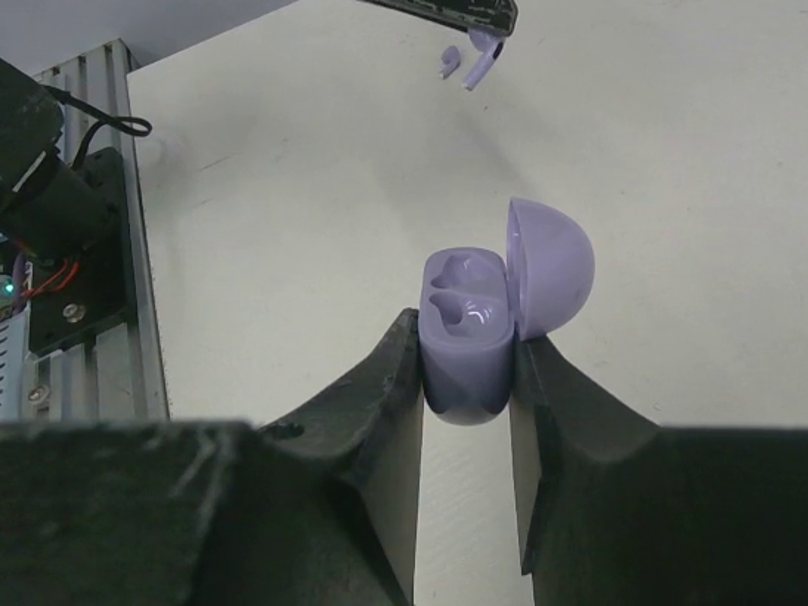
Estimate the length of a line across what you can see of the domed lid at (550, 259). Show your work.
Physical size ≈ 2.7 cm
Opposite edges: (550, 207), (550, 331)
Apparent size = 331 - 207 = 124 px
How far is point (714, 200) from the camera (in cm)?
34.9
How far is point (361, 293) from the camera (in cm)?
35.6
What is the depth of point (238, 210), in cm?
42.3
